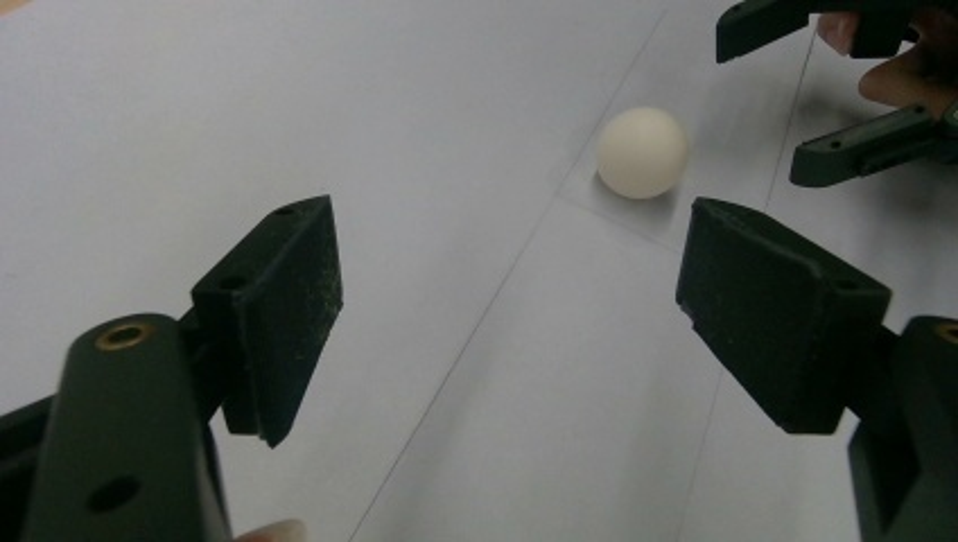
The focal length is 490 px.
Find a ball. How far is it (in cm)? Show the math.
Location: (642, 154)
Edge pixels: (595, 153), (687, 153)
Apparent size = 687 - 595 = 92 px
True size ~ 3.9 cm
Distance from the camera = focal length * true size / apparent size = 490 * 3.9 / 92 = 20.8 cm
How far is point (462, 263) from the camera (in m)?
0.205
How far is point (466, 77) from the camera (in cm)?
27.1
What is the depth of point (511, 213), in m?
0.222
